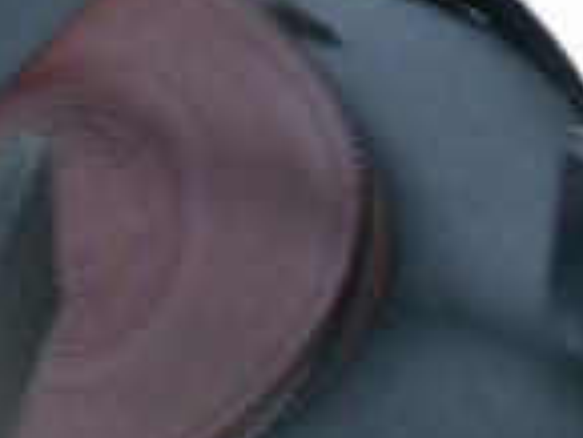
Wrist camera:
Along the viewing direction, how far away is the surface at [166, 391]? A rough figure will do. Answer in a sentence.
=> From the lens, the surface at [166, 391] is about 14 cm away.
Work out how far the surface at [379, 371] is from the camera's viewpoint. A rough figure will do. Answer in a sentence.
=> The distance between the lens and the surface at [379, 371] is 16 cm.
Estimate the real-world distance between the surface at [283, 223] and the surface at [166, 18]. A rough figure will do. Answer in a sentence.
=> The vector from the surface at [283, 223] to the surface at [166, 18] has a length of 4 cm.
